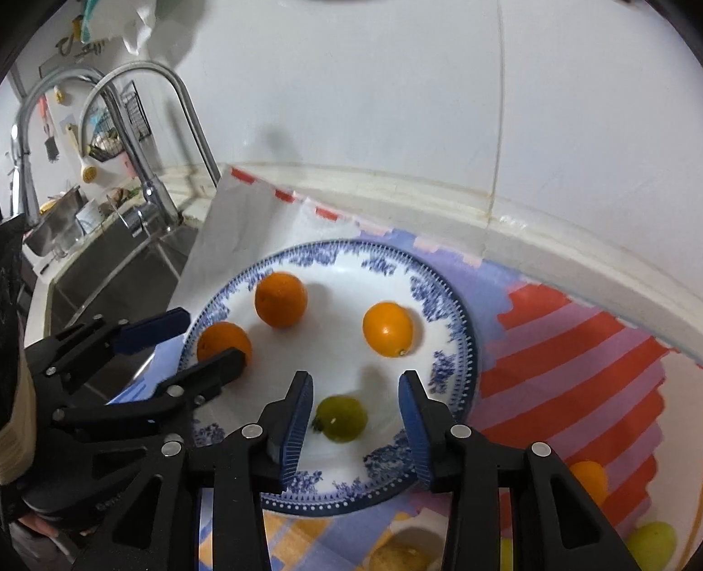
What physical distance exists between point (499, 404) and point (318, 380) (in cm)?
11.7

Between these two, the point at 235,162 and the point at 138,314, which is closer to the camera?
the point at 138,314

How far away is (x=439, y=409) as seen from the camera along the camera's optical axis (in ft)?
0.285

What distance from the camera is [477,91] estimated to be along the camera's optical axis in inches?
5.52

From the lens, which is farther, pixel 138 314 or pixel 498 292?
pixel 138 314

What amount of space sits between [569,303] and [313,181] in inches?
10.73

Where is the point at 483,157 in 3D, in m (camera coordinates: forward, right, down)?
(0.174, 0.096, -0.095)

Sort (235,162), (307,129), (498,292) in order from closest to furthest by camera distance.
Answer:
(498,292), (307,129), (235,162)

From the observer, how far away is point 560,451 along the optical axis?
0.366ft

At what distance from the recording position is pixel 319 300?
0.726ft

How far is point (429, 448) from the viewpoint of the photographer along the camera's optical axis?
0.069m

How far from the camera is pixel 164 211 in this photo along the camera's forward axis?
1.317ft

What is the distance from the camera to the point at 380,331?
0.548ft

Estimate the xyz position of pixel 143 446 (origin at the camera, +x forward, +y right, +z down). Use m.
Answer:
(0.061, -0.069, 0.051)

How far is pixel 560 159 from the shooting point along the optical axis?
135 mm

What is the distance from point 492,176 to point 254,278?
0.216 m

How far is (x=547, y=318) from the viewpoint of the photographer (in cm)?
17.6

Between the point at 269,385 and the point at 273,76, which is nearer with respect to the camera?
the point at 269,385

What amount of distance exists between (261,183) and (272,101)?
9.7 centimetres

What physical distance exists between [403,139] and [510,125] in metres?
0.088

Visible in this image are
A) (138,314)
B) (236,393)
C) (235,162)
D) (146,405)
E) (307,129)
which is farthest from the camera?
(235,162)

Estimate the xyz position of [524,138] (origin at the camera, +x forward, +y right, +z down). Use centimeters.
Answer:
(14.4, 11.6, -10.2)

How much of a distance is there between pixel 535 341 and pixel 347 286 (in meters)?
0.152
